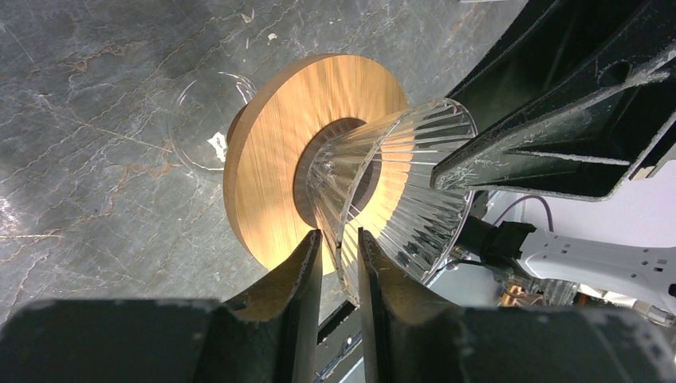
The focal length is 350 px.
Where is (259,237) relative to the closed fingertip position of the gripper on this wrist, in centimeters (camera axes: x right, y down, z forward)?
(-3.7, 0.2, 0.9)

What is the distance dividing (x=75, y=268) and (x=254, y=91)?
0.186 metres

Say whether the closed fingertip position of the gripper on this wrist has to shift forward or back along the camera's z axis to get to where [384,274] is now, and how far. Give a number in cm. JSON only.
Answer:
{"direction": "back", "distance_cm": 5.6}

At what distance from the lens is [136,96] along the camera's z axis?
0.759 ft

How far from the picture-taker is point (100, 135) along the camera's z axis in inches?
8.85

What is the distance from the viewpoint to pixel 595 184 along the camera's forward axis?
0.159 metres

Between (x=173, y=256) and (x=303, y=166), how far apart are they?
0.622ft

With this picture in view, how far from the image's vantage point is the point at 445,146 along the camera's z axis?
0.586 ft

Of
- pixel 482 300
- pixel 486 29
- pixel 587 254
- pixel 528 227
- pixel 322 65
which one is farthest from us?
pixel 482 300

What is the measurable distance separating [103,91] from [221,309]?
23.9 centimetres

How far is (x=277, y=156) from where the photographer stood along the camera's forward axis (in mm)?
151

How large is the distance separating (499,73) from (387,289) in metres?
0.130

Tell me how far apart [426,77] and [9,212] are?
16.38 inches

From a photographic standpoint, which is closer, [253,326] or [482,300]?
[253,326]

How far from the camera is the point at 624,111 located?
0.457ft

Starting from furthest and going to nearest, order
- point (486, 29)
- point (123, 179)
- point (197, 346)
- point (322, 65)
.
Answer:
point (486, 29) > point (123, 179) > point (322, 65) > point (197, 346)

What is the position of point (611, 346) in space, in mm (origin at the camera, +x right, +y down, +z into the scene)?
(24, 14, 31)

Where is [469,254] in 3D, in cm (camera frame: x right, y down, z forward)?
(26.2, 12.9, 71.6)

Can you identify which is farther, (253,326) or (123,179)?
(123,179)

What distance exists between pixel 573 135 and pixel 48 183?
29.3cm

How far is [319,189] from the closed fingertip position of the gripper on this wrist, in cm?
2.4

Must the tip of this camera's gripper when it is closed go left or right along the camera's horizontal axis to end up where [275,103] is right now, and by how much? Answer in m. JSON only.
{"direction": "left", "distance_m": 0.026}

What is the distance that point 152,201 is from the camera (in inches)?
10.30

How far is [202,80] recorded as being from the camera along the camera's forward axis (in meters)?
0.256

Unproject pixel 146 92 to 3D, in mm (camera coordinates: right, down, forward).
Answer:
(-135, -68, 235)

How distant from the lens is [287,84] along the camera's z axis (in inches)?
5.56

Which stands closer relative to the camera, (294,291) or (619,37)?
(294,291)
